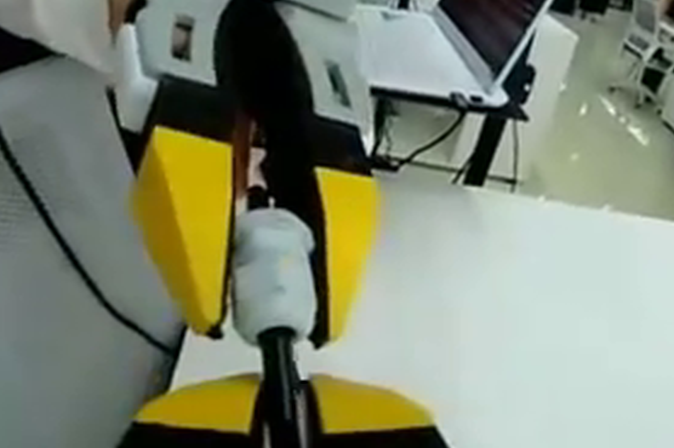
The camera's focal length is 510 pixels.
**Question:** Does the gland fit in 0.3 in of space side to side?
A) No
B) Yes
**Answer:** A)

**Question:** Depth estimate for the gland, please.
A) 4.4 in
B) 7.0 in
C) 2.8 in
**Answer:** A)

